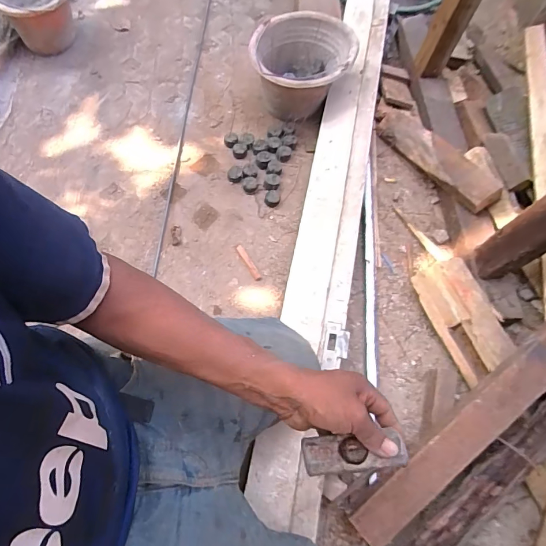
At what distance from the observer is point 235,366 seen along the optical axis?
0.38 m

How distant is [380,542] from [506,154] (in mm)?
795

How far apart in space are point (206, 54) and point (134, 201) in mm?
555

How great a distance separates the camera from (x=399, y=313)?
33.63 inches

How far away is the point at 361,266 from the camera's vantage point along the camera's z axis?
0.87 metres

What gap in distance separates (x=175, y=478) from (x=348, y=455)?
191mm

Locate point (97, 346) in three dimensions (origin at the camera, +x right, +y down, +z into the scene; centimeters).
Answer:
(-22.7, 9.5, 45.9)

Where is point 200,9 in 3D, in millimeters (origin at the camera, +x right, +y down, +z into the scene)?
(-243, -836, 1224)

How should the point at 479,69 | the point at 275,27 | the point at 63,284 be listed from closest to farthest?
the point at 63,284
the point at 275,27
the point at 479,69

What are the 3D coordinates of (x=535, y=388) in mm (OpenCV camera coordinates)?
(378, 174, 662)

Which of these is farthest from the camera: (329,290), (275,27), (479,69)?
(479,69)

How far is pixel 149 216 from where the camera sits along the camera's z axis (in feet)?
2.88

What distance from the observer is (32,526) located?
9.06 inches

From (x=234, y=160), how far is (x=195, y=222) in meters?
0.20

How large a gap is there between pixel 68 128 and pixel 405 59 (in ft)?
3.12

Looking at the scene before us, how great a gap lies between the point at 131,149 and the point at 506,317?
2.954 ft

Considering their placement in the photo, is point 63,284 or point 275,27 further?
point 275,27

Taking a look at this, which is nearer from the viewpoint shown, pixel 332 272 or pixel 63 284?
pixel 63 284

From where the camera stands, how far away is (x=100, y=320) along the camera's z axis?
357mm

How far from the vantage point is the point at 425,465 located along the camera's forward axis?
2.084ft

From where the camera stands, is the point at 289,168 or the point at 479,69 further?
the point at 479,69

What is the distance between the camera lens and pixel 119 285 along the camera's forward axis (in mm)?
356

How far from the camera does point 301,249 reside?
0.82 meters
